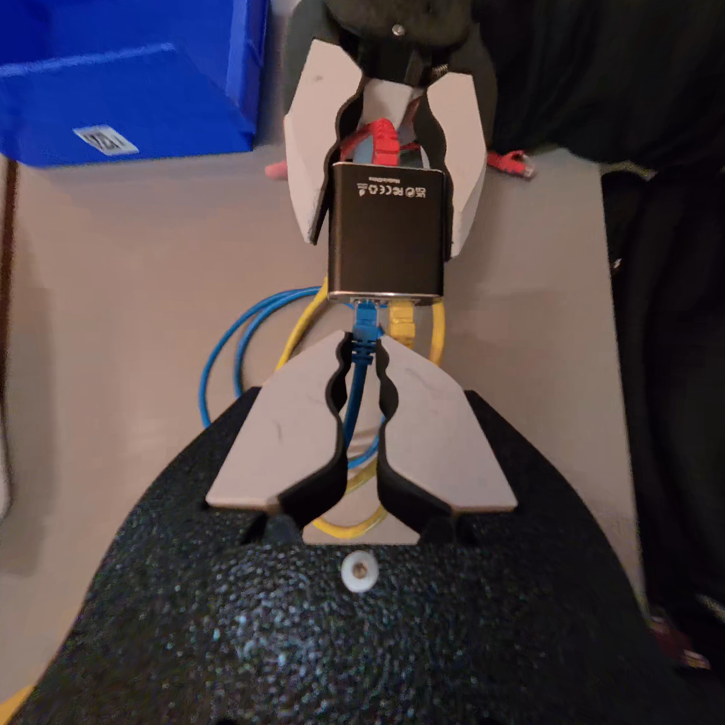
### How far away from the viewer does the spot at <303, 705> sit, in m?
0.037 metres.

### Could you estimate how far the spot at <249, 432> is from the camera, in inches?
3.1 inches.

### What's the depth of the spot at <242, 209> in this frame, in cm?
29.3 centimetres.

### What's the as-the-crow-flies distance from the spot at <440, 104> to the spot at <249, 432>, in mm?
172 millimetres.

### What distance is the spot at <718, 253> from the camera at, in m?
0.228 metres.

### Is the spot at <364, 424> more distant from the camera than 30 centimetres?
No.

